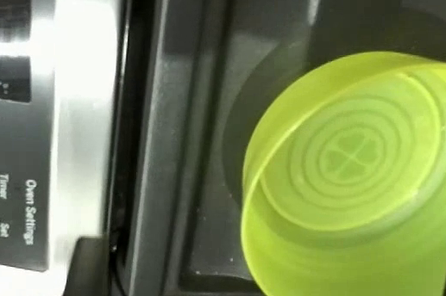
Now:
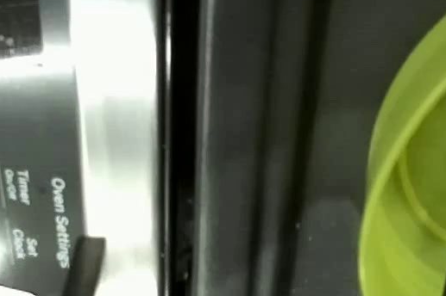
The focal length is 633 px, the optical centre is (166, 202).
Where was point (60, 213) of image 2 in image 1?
[30, 205]
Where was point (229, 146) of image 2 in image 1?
[160, 161]
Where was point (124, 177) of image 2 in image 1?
[79, 179]
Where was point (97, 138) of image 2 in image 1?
[61, 152]
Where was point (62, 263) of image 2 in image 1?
[28, 241]
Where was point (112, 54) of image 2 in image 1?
[78, 97]
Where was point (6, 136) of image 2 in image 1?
out of view
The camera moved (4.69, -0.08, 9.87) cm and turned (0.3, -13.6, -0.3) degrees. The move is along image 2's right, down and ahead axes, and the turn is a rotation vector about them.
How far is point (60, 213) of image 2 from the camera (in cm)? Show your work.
In image 1: (30, 205)
Lens distortion: small
Corrected for the turn = (30, 205) rotated by (-0.3, 13.6, 0.3) degrees = (182, 208)
Parallax in x = 182 - 60 = 122 px
Pixels from centre = 182 - 166 = 16 px
Depth = (focal length × move right - pixels from centre × move ahead) / parallax = (633 × 4.69 - 16 × 9.87) / 122 = (2968.77 - 157.92) / 122 = 2810.85 / 122 = 23.0 cm
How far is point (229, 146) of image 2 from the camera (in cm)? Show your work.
In image 1: (160, 161)
Lens distortion: small
Corrected for the turn = (160, 161) rotated by (-0.3, 13.6, 0.3) degrees = (313, 164)
Parallax in x = 313 - 229 = 84 px
Pixels from centre = 313 - 166 = 147 px
Depth = (focal length × move right - pixels from centre × move ahead) / parallax = (633 × 4.69 - 147 × 9.87) / 84 = (2968.77 - 1450.89) / 84 = 1517.88 / 84 = 18.1 cm
